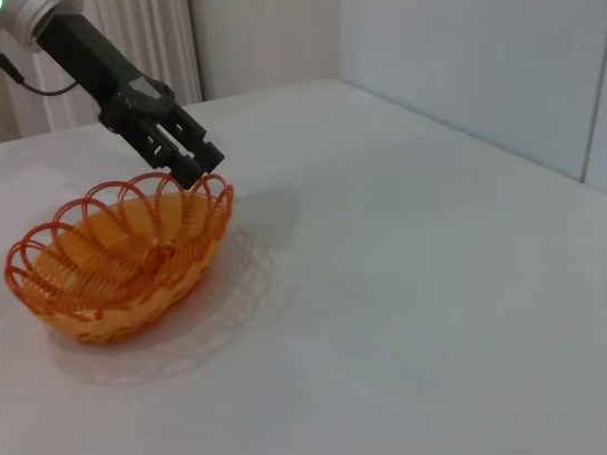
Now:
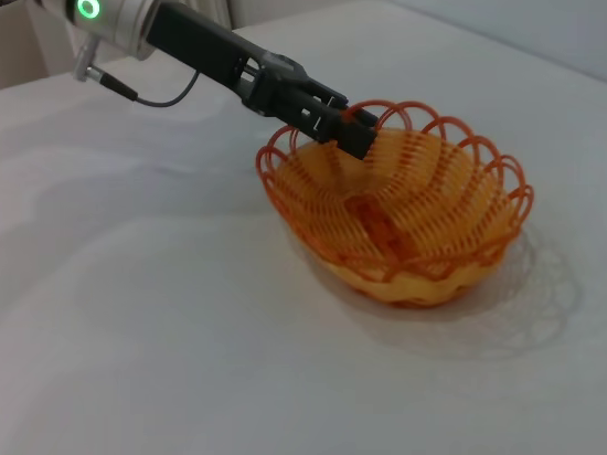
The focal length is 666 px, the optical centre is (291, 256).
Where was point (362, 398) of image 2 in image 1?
[306, 439]
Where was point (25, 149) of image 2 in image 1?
out of view
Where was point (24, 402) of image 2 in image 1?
out of view
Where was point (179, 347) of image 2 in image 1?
[139, 391]
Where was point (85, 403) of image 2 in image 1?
[48, 442]
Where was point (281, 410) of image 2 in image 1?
[232, 450]
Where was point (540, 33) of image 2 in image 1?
[480, 118]
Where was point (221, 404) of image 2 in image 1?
[176, 444]
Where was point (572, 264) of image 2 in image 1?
[497, 324]
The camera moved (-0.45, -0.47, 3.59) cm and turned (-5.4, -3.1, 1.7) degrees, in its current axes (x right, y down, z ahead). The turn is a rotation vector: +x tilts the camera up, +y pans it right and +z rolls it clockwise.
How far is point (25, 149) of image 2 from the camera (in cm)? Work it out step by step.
Same point in image 1: out of view, so can't triangulate
Depth ~ 56.1 cm
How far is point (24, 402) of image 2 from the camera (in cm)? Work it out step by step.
Same point in image 1: out of view, so can't triangulate
Depth ~ 31.8 cm
